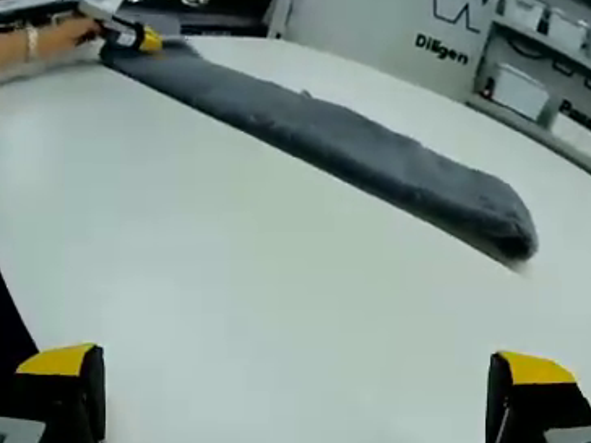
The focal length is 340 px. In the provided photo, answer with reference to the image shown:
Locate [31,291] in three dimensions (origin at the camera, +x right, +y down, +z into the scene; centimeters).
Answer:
(-13.7, 3.9, 13.9)

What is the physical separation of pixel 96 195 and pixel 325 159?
21.0 cm

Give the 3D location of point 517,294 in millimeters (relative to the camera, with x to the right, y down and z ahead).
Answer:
(178, 62, 232)

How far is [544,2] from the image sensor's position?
1.679m

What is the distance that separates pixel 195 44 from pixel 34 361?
93.0 centimetres

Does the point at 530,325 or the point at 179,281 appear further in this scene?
the point at 530,325

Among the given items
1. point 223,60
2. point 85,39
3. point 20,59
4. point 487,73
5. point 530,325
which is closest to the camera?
point 530,325

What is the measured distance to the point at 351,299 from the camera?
0.646 ft

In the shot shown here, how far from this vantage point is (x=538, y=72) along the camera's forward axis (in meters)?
1.947

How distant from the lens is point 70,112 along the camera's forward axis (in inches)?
12.57

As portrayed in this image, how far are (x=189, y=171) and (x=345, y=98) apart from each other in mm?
432

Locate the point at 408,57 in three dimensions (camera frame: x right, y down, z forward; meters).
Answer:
(0.933, -1.325, 2.478)

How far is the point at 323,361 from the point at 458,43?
9.240 feet

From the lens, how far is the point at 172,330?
151mm

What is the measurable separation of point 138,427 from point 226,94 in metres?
0.383

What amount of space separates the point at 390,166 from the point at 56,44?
0.528 meters

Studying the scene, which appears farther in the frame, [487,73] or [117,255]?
[487,73]

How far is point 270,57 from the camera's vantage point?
840 millimetres

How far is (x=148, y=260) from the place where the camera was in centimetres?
18.3

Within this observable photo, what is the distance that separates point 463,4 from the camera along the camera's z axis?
2050 millimetres

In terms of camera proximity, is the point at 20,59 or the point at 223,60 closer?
the point at 20,59

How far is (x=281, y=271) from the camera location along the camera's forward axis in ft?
0.668

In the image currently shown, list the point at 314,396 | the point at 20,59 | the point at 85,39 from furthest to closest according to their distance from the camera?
the point at 85,39 → the point at 20,59 → the point at 314,396
